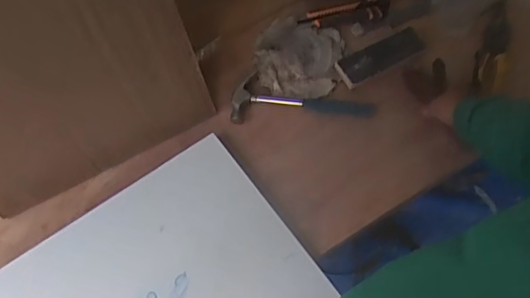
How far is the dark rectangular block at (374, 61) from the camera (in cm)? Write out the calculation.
Opposite edges: (340, 76), (418, 35)
Physical span ≈ 16.3 cm
Span in pixels = √((418 − 340)² + (76 − 35)²) = 88 px
Focal length ≈ 480 px
Distance from the camera = focal length × physical span ÷ span in pixels = 480 × 16.3 ÷ 88 = 88.9 cm
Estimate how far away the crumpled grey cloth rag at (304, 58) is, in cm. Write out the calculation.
Opposite edges: (254, 54), (343, 54)
Physical span ≈ 16.4 cm
Span in pixels = 343 − 254 = 89 px
Distance from the camera = focal length × physical span ÷ span in pixels = 480 × 16.4 ÷ 89 = 88.4 cm
